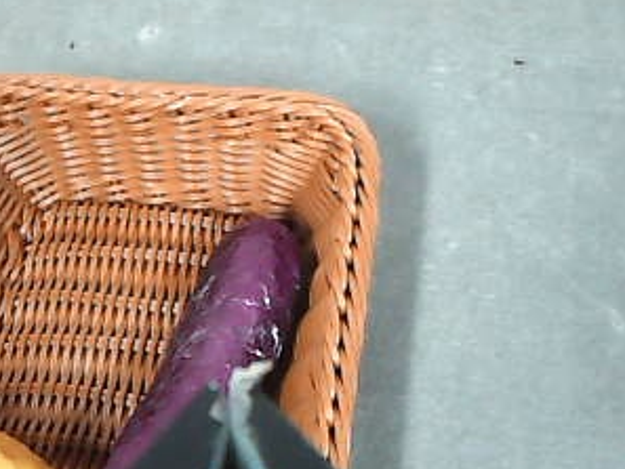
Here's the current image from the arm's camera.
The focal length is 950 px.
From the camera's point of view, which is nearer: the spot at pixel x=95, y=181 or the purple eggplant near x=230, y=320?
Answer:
purple eggplant near x=230, y=320
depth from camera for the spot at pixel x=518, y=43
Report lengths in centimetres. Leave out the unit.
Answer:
46.1
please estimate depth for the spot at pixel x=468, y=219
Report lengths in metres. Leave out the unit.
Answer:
0.425
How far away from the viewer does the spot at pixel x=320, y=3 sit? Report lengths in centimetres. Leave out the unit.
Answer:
47.7
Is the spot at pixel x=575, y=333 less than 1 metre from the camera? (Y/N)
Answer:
Y.
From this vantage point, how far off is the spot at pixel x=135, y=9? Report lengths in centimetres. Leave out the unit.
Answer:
48.1
